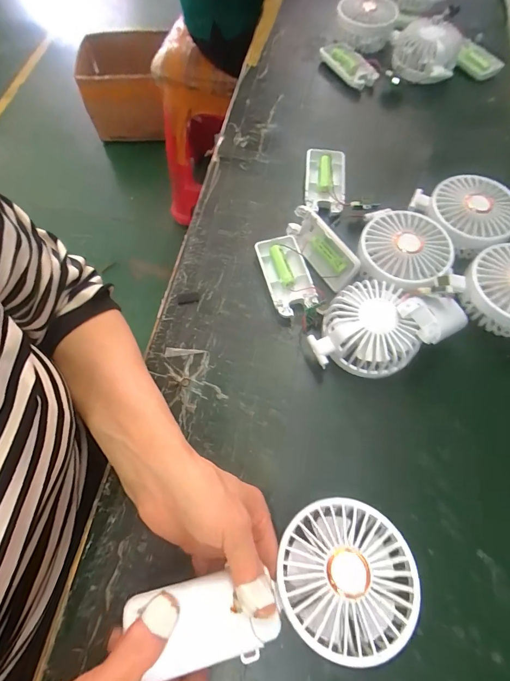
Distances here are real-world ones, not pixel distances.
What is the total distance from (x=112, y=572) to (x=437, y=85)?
703 mm

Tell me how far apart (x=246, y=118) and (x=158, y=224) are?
1.394 metres

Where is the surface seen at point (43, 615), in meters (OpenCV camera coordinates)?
(-0.162, 0.210, 0.274)

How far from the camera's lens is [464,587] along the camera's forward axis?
27.0cm

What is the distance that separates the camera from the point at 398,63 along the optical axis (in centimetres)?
50.5

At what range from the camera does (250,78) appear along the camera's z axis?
52.7 centimetres

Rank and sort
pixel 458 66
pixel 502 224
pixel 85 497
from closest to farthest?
pixel 85 497, pixel 502 224, pixel 458 66

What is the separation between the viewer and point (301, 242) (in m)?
0.391

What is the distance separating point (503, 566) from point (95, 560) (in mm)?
316

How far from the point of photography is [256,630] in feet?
0.702

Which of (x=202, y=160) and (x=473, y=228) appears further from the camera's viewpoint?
(x=202, y=160)

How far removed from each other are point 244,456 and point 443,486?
0.550ft

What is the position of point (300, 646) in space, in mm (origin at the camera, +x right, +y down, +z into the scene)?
(33, 219, 257)

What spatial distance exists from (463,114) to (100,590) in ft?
2.317

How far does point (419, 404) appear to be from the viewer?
0.327 metres

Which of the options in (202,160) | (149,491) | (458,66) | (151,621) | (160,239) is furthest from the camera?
(160,239)

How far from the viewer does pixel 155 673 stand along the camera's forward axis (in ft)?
0.659

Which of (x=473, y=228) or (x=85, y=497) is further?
(x=473, y=228)

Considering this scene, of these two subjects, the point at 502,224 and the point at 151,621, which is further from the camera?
the point at 502,224

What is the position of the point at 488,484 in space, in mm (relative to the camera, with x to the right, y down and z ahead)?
(194, 120, 298)

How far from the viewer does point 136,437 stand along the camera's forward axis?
0.249 metres

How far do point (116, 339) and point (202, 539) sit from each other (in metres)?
0.169

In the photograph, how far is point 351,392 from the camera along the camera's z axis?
33.5 centimetres
